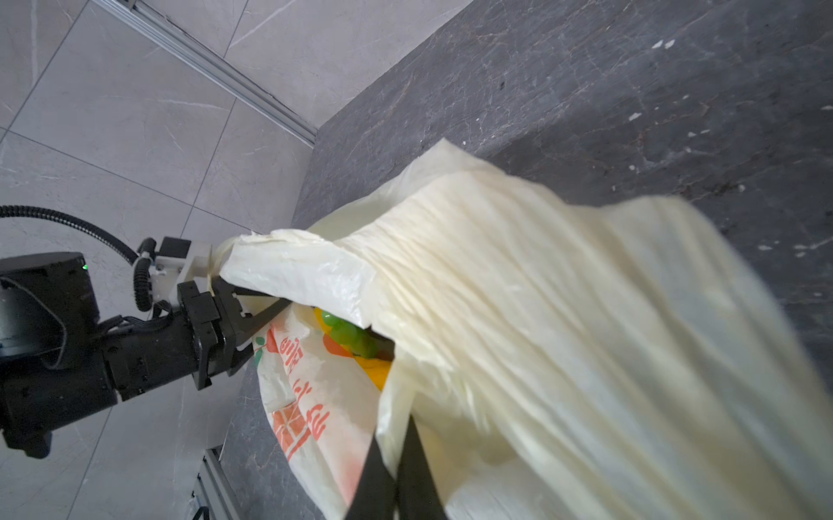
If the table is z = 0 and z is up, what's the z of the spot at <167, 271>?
19.4 centimeters
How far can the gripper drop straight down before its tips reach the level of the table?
14.3 centimeters
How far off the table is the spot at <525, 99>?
0.0 centimeters
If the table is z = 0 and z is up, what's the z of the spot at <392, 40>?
2.2 centimeters
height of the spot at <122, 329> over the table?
21.0 centimeters
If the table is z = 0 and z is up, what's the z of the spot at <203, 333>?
15.9 centimeters
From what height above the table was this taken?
21.8 centimeters
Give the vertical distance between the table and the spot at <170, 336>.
17.8 centimeters
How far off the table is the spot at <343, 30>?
8.5 centimeters
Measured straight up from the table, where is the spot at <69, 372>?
22.9 centimeters
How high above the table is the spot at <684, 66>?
0.0 centimeters
